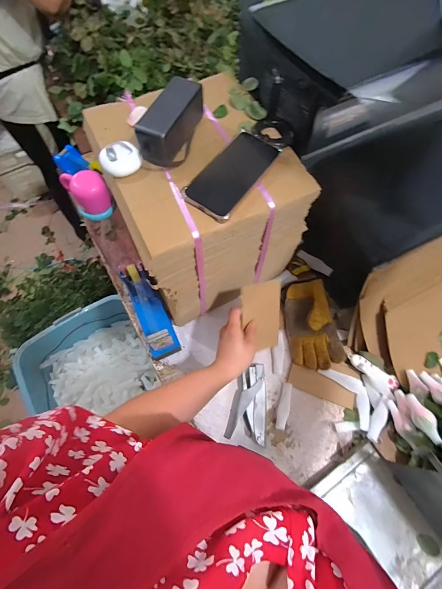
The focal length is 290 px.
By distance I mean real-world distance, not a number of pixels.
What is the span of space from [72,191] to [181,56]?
2.567ft

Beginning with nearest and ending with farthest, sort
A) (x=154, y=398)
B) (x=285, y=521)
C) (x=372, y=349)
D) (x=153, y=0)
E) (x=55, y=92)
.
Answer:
(x=285, y=521) < (x=154, y=398) < (x=372, y=349) < (x=55, y=92) < (x=153, y=0)

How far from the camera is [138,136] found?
41.3 centimetres

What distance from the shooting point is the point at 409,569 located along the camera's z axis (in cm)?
47.1

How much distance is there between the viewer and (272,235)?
1.634ft

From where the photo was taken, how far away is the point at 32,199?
198.7 centimetres

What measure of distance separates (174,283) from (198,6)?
1.119 m

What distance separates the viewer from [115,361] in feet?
3.908

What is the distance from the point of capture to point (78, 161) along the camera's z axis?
771mm

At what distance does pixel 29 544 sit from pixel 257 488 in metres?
0.177

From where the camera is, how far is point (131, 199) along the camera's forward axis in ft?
1.374

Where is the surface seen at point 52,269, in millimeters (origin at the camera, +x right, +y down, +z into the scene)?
(-1026, -149, 1756)

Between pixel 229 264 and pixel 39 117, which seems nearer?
pixel 229 264

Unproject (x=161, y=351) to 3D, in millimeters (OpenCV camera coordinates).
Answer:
(-122, 115, 587)

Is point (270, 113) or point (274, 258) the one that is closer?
point (270, 113)

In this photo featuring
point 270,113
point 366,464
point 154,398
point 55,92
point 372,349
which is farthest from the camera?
point 55,92

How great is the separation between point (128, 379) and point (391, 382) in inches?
35.26

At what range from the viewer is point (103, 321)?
1.258 m

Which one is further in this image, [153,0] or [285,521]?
[153,0]

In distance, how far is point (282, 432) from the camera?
57.2cm

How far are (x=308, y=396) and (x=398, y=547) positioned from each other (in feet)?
0.873

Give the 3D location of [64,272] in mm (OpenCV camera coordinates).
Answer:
(-898, -127, 1661)

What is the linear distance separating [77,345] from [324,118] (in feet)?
4.024
